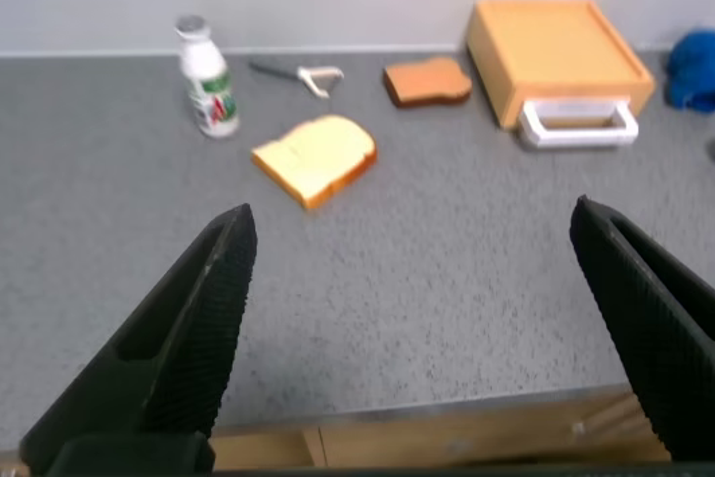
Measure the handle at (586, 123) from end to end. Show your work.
Actual size ≈ 15.2 cm
Edges: (520, 123), (636, 123)
Size in the image = 636 - 520 = 116 px
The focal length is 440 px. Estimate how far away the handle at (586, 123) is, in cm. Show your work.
Depth = focal length · actual size / size in the image = 440 · 15.2 / 116 = 57.7 cm
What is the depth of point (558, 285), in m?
0.464
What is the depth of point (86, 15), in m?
0.615
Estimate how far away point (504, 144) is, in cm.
58.9
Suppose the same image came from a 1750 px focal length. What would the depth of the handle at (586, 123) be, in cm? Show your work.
Depth = focal length · actual size / size in the image = 1750 · 15.2 / 116 = 229.3 cm
